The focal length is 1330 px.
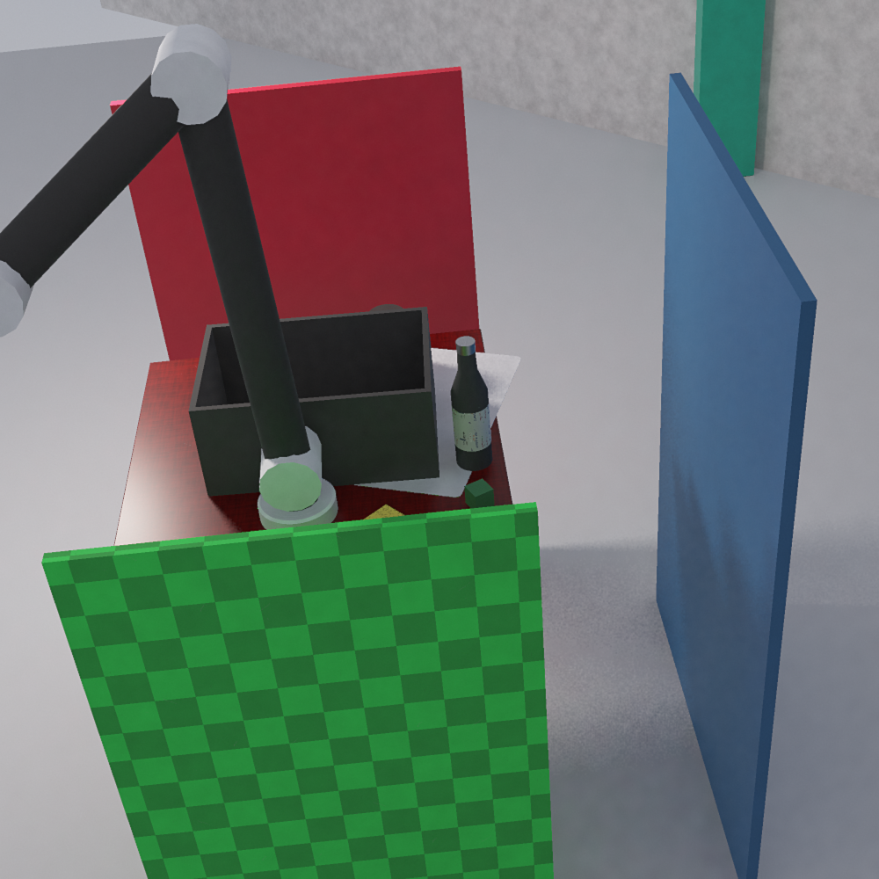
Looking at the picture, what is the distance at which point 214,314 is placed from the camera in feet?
8.94

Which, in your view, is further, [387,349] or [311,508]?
[387,349]

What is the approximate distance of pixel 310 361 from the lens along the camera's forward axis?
2.32 metres

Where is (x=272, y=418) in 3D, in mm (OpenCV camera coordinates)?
(-247, -31, 1967)

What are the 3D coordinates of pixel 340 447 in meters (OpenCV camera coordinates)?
(-0.158, 0.013, 2.126)

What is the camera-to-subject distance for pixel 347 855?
7.003ft

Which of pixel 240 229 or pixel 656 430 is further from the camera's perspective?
pixel 656 430

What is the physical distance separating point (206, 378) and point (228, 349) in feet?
0.42

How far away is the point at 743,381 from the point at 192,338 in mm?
1243

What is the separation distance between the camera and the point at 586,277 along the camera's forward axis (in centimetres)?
419.3

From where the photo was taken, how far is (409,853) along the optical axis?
2143mm

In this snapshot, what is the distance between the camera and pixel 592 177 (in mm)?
4771

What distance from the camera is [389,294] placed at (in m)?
2.73

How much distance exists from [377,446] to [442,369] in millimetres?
347

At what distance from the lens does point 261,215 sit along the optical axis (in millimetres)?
2605

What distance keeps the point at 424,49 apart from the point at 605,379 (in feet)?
7.65

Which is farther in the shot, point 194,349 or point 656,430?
point 656,430

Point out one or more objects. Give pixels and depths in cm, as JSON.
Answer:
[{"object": "bottle", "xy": [470, 410], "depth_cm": 210.4}]
